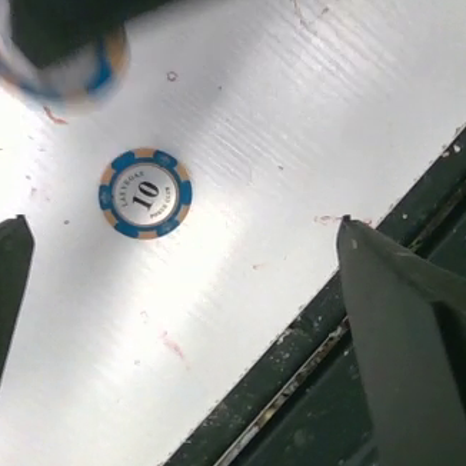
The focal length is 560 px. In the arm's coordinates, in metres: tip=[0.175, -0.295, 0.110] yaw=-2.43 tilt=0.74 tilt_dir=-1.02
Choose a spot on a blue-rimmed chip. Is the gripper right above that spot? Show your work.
Blue-rimmed chip: at (143, 192)
Where the gripper would land: (161, 177)
Error right in the image ≈ -0.008 m
Error up in the image ≈ -0.006 m
Image right, in the arm's axes = (cos(yaw), sin(yaw)) = (cos(-2.43), sin(-2.43)) = (-0.757, -0.653)
Image up, in the arm's axes = (-sin(yaw), cos(yaw)) = (0.653, -0.757)
Move = error right × image right + error up × image up = -0.008 × (-0.757, -0.653) + (-0.006) × (0.653, -0.757) = (0.002, 0.010) m
Goal = tip + move = (0.175, -0.295) + (0.002, 0.010) = (0.177, -0.285) m
Distance to move = √(0.002² + 0.010²) = 0.010 m
Lined up (within 0.02 m)? 0.010 < 0.02, so yes
